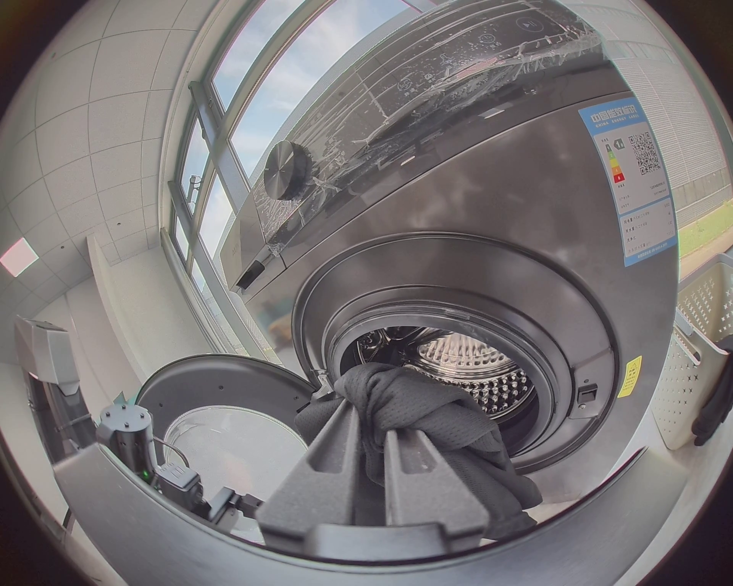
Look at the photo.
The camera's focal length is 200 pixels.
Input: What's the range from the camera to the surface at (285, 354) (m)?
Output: 0.373 m
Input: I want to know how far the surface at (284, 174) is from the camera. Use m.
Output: 0.165 m
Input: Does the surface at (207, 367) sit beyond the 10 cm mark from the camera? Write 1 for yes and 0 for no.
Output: 1
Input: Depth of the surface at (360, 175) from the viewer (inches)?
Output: 5.7 in
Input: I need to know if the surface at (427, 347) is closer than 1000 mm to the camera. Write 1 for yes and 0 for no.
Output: 1
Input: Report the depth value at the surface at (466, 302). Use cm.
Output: 16.3 cm
